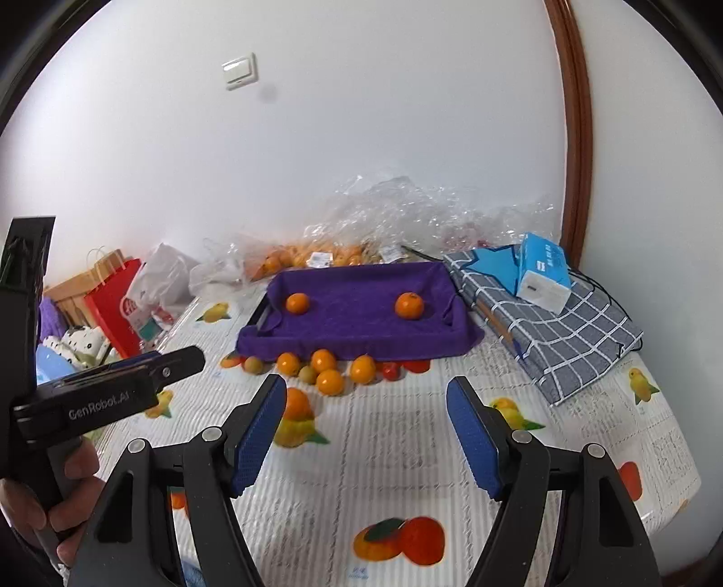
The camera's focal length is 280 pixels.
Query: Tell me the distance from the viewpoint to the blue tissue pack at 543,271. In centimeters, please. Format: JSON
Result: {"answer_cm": 36.4}
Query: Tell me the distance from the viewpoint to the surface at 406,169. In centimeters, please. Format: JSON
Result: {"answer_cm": 57.1}
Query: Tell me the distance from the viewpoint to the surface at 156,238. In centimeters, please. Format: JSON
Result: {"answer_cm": 70.4}
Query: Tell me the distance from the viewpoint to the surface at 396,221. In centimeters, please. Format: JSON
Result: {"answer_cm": 59.2}
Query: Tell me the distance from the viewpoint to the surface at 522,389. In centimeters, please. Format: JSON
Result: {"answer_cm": 29.7}
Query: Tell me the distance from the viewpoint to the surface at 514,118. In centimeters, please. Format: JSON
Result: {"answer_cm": 46.4}
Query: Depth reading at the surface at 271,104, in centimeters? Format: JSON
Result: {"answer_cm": 49.1}
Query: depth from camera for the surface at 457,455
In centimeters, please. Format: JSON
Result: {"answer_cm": 24.5}
